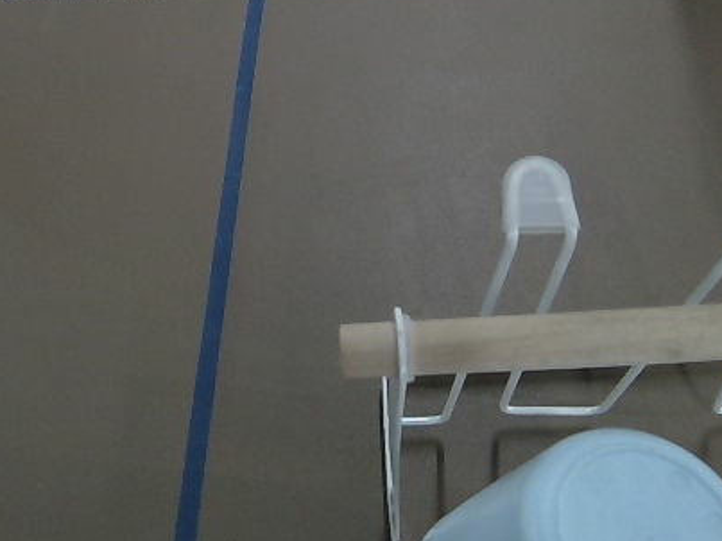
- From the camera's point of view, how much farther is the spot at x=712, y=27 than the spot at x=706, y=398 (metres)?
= 0.104
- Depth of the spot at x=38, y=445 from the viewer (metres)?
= 0.376
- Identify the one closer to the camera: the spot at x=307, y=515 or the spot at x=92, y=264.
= spot at x=307, y=515
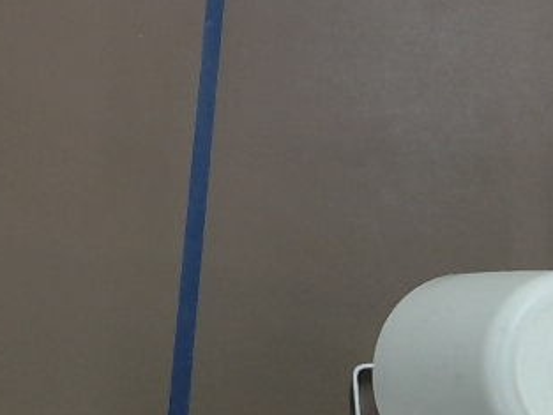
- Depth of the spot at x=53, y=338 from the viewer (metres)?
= 0.405
